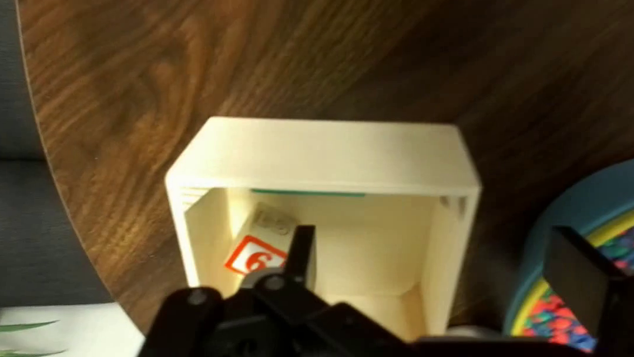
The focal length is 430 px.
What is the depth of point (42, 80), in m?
0.224
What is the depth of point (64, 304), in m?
1.044
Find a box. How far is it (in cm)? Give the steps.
Location: (370, 179)
Edge pixels: (169, 170), (466, 242)
Size in the image = √((466 − 169)² + (242 − 170)²) = 306 px
Real size ≈ 13.5 cm
Depth = focal length × real size ÷ size in the image = 430 × 13.5 ÷ 306 = 19.0 cm
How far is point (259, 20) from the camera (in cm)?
20.5
